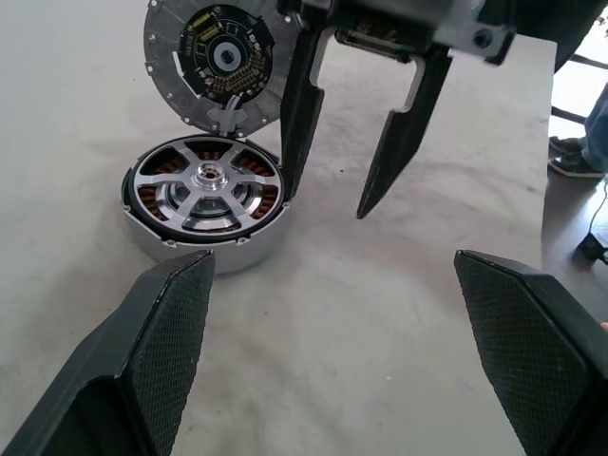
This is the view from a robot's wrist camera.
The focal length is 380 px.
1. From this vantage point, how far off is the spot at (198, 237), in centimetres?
18.4 cm
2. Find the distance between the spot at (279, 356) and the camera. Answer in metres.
0.180 m
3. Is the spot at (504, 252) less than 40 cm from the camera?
yes
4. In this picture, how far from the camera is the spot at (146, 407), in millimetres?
62 mm
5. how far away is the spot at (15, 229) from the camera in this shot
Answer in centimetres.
21.5 cm
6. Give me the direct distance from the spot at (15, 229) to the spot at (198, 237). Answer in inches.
4.7 in
